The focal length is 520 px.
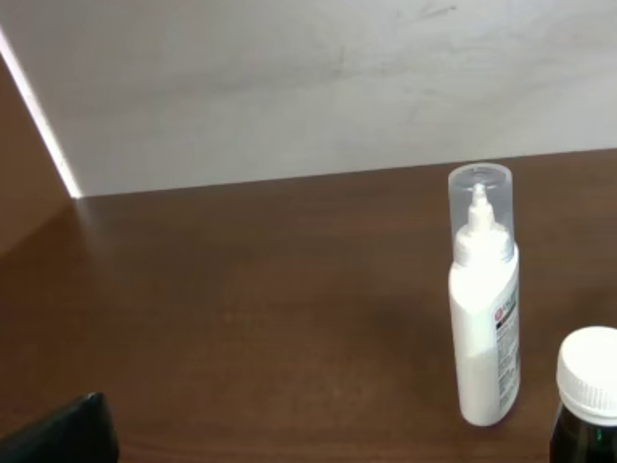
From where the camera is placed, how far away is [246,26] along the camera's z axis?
23.88 inches

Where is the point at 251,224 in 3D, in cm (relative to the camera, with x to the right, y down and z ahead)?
(-6.2, -0.8, 59.4)

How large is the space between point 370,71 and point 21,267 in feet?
1.483

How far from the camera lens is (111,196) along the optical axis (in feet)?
2.558

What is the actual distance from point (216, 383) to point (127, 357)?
0.093 meters

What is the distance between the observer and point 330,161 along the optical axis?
2.188ft

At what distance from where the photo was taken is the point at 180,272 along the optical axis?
1.744 feet

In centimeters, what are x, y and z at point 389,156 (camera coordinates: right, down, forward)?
(10.2, -9.3, 64.2)

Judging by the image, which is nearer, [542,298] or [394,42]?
[542,298]

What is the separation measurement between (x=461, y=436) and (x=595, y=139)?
1.415ft

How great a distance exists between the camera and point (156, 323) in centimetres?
45.9

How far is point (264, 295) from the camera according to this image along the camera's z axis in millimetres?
460

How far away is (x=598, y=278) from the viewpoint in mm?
371

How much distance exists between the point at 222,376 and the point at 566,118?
18.05 inches

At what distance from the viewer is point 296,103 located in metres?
0.638

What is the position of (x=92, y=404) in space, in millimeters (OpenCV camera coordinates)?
(-37, 29, 94)

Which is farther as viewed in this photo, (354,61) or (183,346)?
(354,61)

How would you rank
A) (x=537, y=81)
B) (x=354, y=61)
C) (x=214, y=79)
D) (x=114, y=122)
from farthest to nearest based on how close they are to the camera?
(x=114, y=122), (x=214, y=79), (x=354, y=61), (x=537, y=81)

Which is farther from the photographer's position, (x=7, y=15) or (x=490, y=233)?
(x=7, y=15)

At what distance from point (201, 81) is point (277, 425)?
461 millimetres

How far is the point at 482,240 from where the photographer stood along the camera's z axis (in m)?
0.237

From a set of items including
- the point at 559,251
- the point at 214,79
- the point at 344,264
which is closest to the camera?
the point at 559,251

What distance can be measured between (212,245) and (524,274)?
32.2 centimetres
